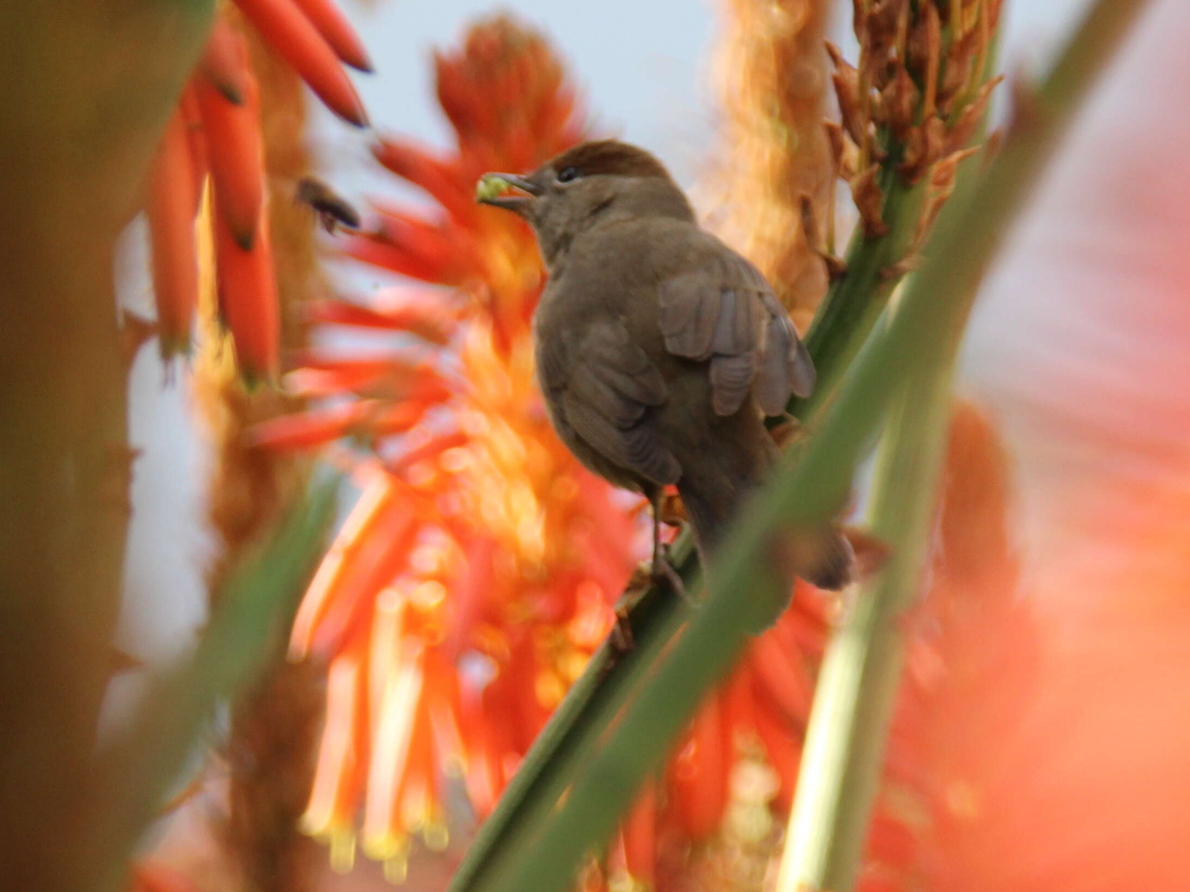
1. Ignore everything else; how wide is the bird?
~65 mm
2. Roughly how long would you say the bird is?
~130 mm
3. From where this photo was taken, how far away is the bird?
~832 mm
